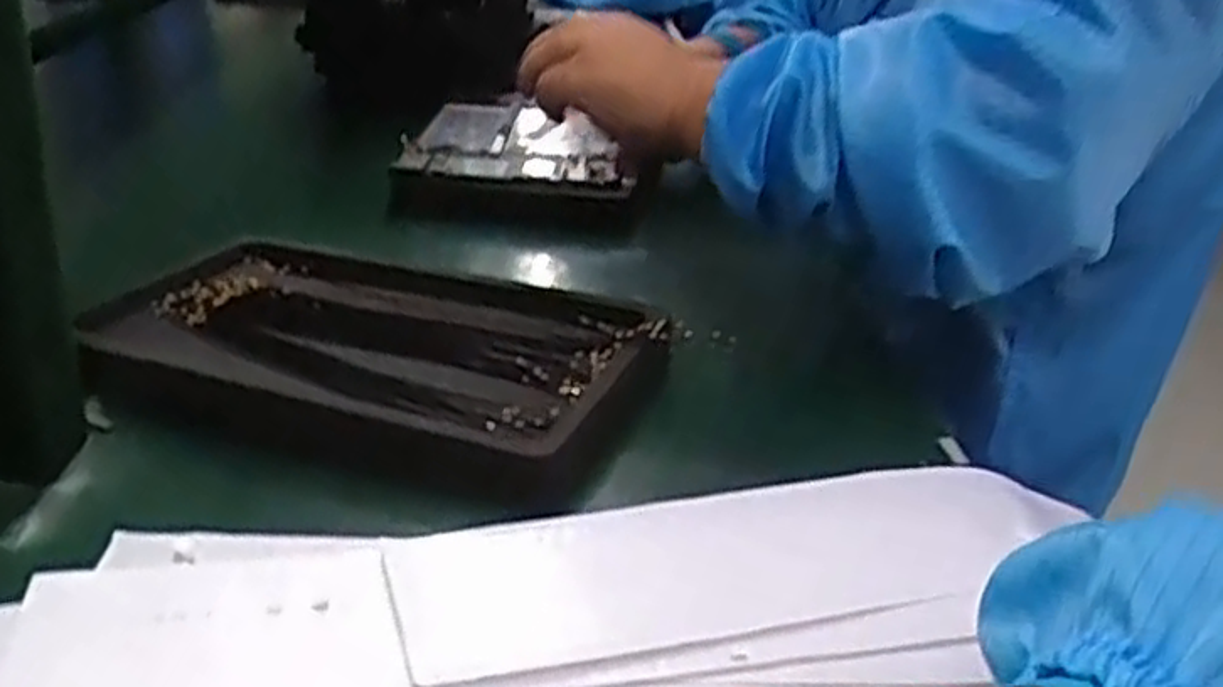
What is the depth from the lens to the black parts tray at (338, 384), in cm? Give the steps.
Edge pixels: (80, 316), (641, 407)
Physical size across the view ~ 25.1 cm
Apparent size = sqrt((641 - 80)**2 + (407 - 316)**2) = 568 px
Focal length ~ 1100 px
Distance from the camera = focal length * physical size / apparent size = 1100 * 25.1 / 568 = 48.6 cm
